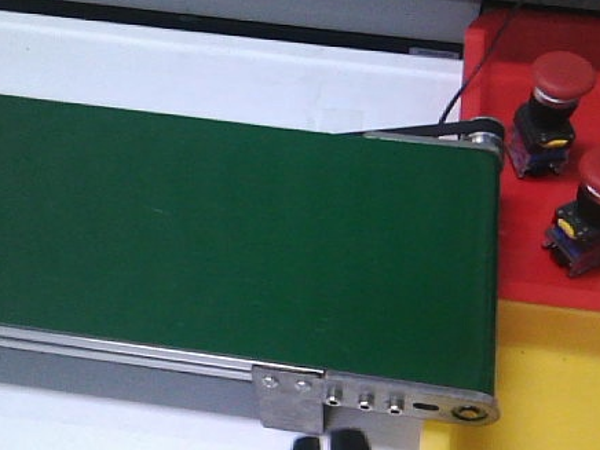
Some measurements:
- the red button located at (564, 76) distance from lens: 39.8cm.
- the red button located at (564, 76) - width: 3.5cm.
